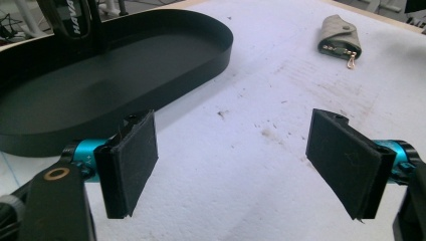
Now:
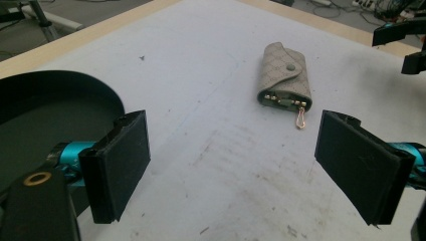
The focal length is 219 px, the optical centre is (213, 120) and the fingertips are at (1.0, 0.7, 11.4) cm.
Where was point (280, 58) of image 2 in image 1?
[338, 23]
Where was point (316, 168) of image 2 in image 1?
[362, 89]
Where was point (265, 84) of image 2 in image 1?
[326, 35]
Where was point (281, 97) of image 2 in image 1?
[337, 46]
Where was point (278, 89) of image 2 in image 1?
[335, 39]
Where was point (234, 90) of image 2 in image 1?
[299, 43]
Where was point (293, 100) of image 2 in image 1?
[346, 50]
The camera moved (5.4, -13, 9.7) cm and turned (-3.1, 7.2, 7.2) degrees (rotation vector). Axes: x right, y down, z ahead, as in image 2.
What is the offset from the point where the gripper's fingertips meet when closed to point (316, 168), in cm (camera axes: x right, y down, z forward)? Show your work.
Match in image 1: (362, 89)
Lens distortion: small
Without the rotation = (362, 89) rotated by (3.1, -7.2, -7.2) degrees = (321, 64)
Disparity in y = 64 - 168 = -104 px
Pixels from centre = 64 - 120 = -56 px
Depth = (focal length * move down - pixels from centre * move ahead) / disparity = (219 * (-13) - (-56) * 9.7) / (-104) = (-2847 - (-543.2)) / (-104) = -2303.8 / (-104) = 22.2 cm
Right of the camera ~ 10.6 cm
Down from the camera ~ 4.9 cm
From the fingertips = (right, down, depth) - fingertips = (10.6, 4.9, 22.2) - (1.0, 0.7, 11.4) = (9.6, 4.2, 10.8) cm
Is that point where the fingertips would close? no
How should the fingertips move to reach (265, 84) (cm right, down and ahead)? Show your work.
Match in image 1: (326, 35)
Lens distortion: small
Without the rotation = (326, 35) rotated by (3.1, -7.2, -7.2) degrees = (284, 14)
Disparity in y = 14 - 84 = -70 px
Pixels from centre = 14 - 120 = -106 px
Depth = (focal length * move down - pixels from centre * move ahead) / disparity = (219 * (-13) - (-106) * 9.7) / (-70) = (-2847 - (-1028.2)) / (-70) = -1818.8 / (-70) = 26.0 cm
Right of the camera = (x - centre x) * depth / focal length = (265 - 213) * 26.0 / 219 = 6.2 cm
Down from the camera = (y - centre y) * depth / focal length = (84 - 120) * 26.0 / 219 = -4.3 cm
From the fingertips = (right, down, depth) - fingertips = (6.2, -4.3, 26.0) - (1.0, 0.7, 11.4) = (5.2, -5.0, 14.6) cm
Is that point where the fingertips would close? no
